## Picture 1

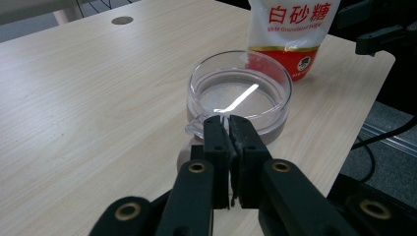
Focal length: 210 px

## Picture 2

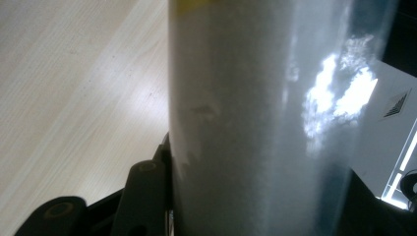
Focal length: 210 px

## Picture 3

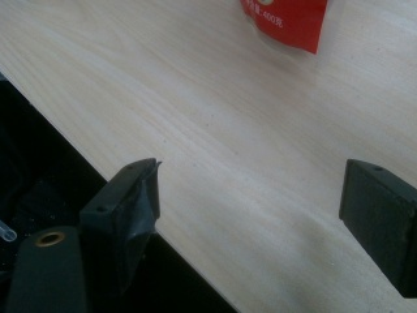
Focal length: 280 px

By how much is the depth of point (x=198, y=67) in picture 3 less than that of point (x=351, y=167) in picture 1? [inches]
33.0
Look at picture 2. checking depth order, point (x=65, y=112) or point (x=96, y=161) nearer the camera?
point (x=65, y=112)
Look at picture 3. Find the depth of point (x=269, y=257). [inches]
4.7
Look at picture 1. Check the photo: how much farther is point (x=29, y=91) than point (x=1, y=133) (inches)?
2.2
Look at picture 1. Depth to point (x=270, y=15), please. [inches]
10.2
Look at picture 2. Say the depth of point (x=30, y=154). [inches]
7.5
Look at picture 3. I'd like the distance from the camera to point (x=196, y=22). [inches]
7.6
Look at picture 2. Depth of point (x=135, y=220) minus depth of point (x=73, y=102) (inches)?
-6.0
